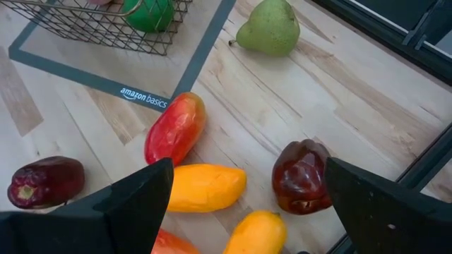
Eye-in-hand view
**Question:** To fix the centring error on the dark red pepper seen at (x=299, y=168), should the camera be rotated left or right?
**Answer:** right

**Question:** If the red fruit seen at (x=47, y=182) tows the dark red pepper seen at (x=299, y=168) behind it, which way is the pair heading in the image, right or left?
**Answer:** left

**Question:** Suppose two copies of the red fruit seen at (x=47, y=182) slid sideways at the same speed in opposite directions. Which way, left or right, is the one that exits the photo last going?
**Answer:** right

